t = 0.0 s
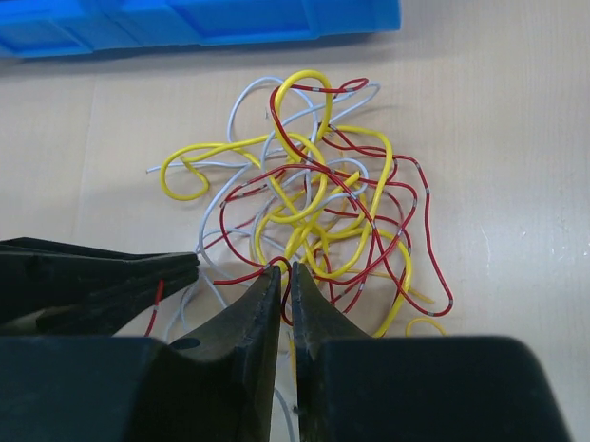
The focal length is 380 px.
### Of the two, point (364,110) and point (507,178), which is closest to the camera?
point (507,178)

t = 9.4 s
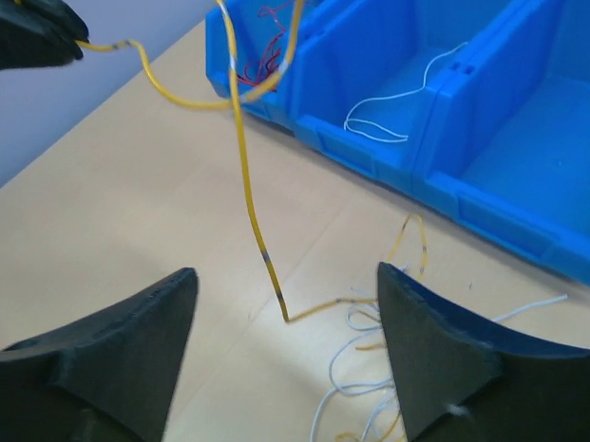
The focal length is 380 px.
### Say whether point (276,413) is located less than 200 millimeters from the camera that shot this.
no

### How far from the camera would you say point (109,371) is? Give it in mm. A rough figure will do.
81

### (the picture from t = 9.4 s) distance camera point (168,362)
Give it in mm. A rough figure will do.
115

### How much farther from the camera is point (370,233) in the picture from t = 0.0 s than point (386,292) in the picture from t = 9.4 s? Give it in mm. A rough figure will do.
53

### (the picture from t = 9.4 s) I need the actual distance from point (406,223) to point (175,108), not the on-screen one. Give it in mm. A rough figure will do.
404

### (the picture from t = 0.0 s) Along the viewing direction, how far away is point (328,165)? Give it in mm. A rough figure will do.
200

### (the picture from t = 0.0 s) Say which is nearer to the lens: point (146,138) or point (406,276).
point (406,276)

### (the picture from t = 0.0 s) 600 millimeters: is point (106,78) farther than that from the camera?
no

